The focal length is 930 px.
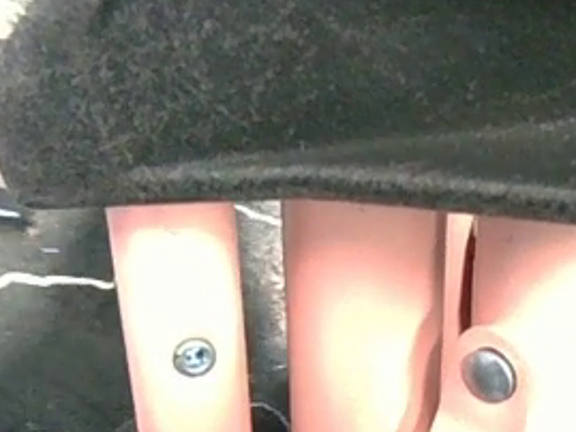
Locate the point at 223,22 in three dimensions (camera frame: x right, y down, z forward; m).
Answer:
(-0.005, -0.015, 0.074)

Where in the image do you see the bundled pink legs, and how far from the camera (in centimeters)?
(350, 428), 9.8 centimeters

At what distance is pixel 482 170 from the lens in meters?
0.071

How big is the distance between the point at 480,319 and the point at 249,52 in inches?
1.48

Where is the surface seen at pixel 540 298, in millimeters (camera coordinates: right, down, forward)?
(25, 8, 91)

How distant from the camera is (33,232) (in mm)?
182

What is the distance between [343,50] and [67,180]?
27mm

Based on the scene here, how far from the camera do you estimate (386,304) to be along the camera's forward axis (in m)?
0.094

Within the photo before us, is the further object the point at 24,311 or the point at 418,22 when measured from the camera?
the point at 24,311

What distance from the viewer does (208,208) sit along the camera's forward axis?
0.091m

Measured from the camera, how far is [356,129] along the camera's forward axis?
0.245 ft

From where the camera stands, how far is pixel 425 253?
0.307ft

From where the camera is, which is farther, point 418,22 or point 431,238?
point 431,238

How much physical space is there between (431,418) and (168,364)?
0.094ft

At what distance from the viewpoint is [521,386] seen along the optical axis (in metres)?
0.091

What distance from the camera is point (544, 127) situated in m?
0.072

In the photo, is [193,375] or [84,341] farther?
[84,341]
